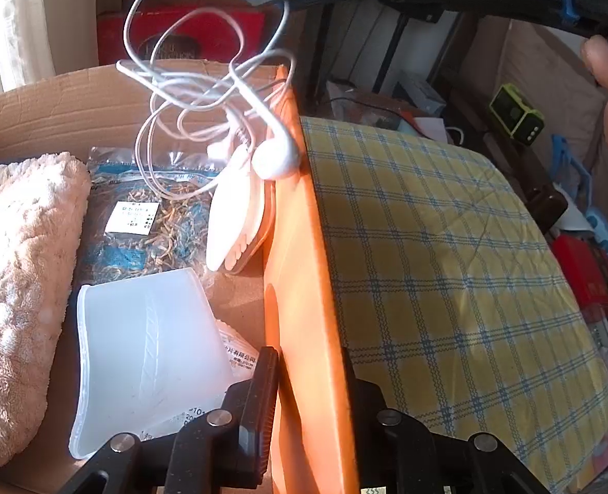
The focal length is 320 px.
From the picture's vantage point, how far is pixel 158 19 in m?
0.39

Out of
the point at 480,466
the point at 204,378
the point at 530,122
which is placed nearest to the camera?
the point at 480,466

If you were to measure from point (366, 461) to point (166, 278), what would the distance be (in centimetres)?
9.0

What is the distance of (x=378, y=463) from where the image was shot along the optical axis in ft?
0.21

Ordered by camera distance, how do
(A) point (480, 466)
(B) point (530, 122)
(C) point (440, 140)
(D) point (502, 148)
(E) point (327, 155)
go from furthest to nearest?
(C) point (440, 140), (D) point (502, 148), (B) point (530, 122), (E) point (327, 155), (A) point (480, 466)

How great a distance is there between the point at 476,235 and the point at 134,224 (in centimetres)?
28.5

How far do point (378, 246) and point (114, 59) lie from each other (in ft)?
1.80

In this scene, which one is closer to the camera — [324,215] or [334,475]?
[334,475]

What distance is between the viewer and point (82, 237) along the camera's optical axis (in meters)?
0.16

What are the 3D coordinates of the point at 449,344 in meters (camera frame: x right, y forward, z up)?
(0.099, 0.193, -0.065)

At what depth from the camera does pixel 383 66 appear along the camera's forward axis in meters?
0.86

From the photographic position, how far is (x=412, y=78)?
0.90 m

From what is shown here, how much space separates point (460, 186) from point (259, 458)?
0.34m

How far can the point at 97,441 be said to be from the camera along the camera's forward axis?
0.08 meters

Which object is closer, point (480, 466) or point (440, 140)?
point (480, 466)

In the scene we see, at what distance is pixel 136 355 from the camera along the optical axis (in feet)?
0.28

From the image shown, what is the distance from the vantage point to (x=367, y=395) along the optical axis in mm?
84

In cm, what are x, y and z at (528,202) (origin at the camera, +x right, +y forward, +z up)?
(41.5, 48.1, 9.3)

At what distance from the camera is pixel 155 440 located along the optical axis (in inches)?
2.58

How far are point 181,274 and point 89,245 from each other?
0.10 metres

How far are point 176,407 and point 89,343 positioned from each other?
0.04 metres

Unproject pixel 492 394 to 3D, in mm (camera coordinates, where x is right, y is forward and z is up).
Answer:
(132, 175, -98)
